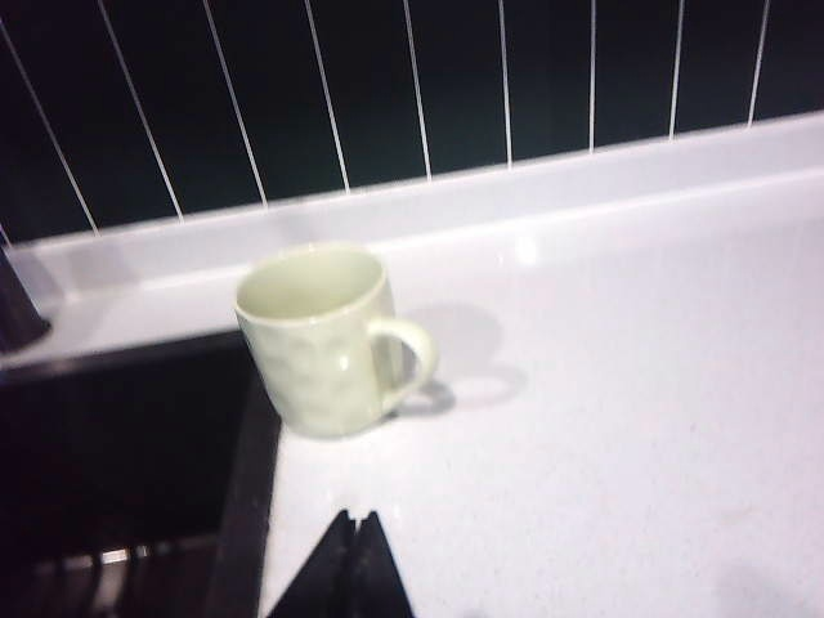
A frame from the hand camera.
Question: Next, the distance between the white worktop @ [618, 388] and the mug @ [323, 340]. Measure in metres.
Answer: About 0.181 m apart.

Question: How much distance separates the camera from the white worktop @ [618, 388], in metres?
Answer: Approximately 0.356 m.

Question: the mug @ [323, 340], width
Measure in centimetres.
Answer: I'd say 8.6 cm.

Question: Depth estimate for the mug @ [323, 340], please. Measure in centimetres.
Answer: About 30.5 cm.

